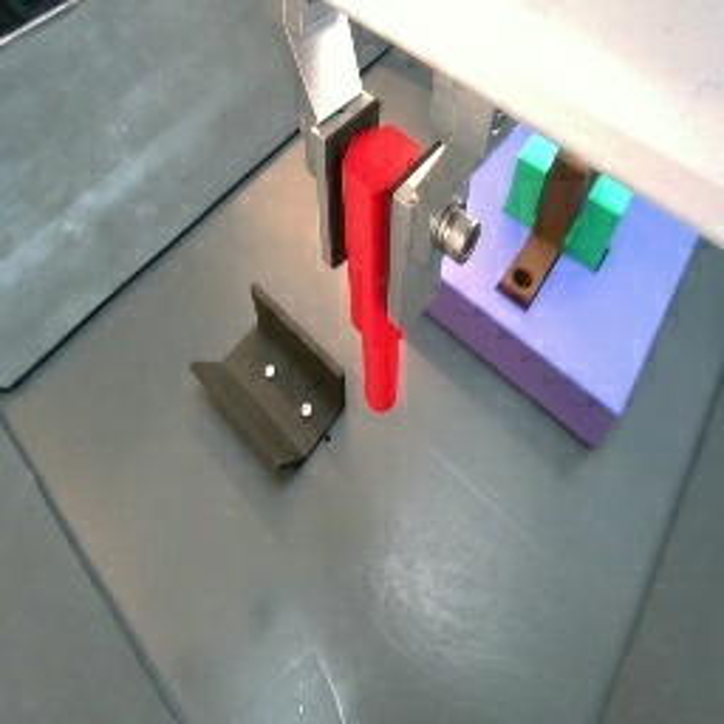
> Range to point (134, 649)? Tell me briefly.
Its depth is about 0.347 m.
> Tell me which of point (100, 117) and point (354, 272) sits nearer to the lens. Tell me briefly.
Point (354, 272).
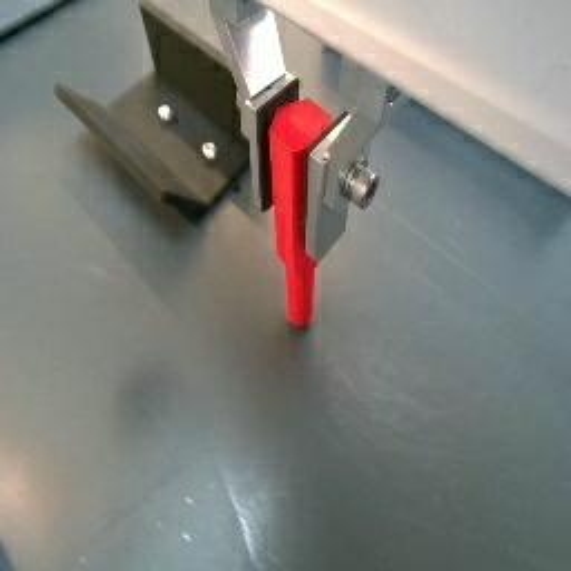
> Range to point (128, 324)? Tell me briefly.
Its depth is about 0.210 m.
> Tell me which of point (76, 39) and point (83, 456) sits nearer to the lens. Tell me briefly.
Point (83, 456).
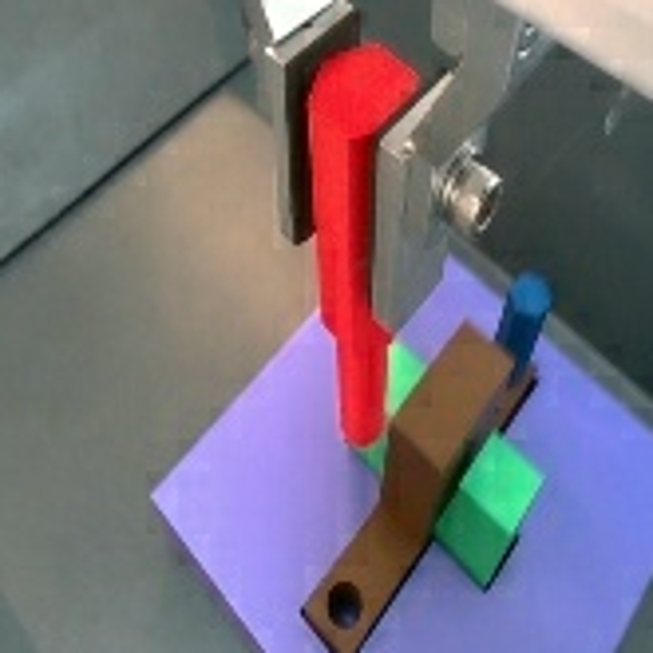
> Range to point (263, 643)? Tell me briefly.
Its depth is about 0.315 m.
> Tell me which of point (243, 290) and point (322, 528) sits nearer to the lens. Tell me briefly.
Point (322, 528).
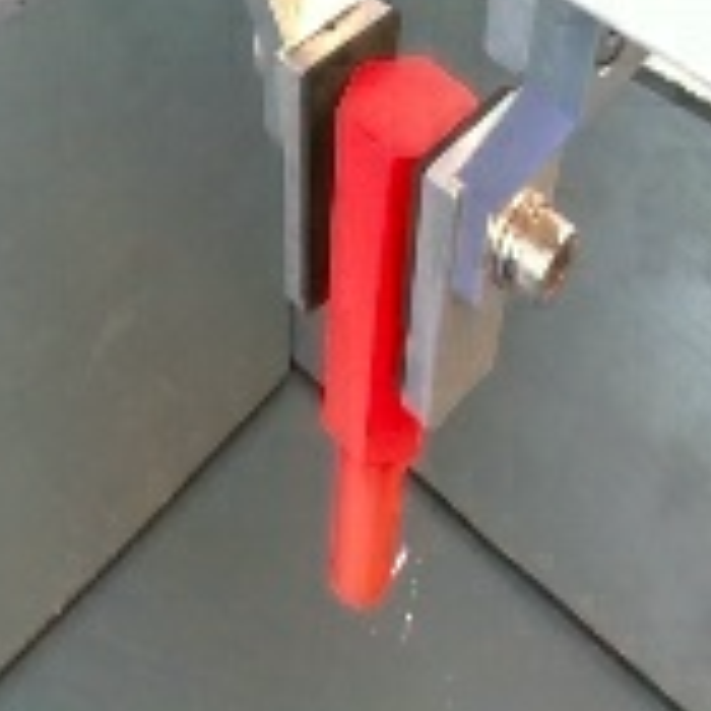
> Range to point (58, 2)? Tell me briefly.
Its depth is about 0.433 m.
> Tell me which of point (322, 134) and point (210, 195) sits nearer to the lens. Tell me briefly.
Point (322, 134).
